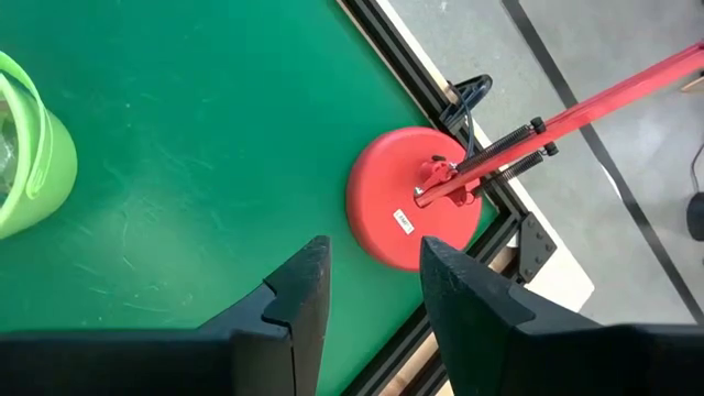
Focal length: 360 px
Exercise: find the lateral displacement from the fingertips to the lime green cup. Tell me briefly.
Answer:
Something like 180 millimeters to the left.
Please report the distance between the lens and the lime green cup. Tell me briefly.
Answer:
Around 198 millimeters.
